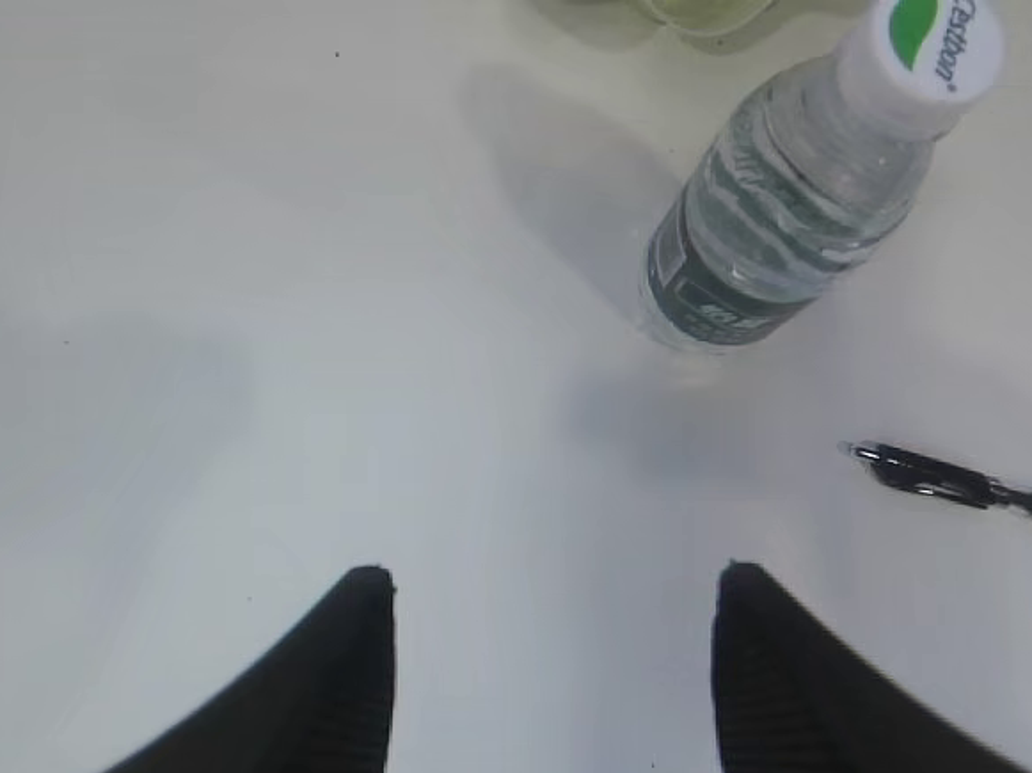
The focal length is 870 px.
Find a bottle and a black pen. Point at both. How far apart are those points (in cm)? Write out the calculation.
Bottle: pixel (816, 167), depth ≈ 22.3 cm
Black pen: pixel (899, 470), depth ≈ 34.8 cm
Difference in the image plane ≈ 11.3 cm
Depth difference = 34.8 − 22.3 = 12.5 cm
Distance = √(difference in the image plane² + depth difference²) = √(11.3² + 12.5²) = 16.9 cm
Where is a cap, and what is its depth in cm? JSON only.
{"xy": [919, 61], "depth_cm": 18.7}
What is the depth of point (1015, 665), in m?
0.342
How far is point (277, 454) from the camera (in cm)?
32.2
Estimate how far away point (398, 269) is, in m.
0.343
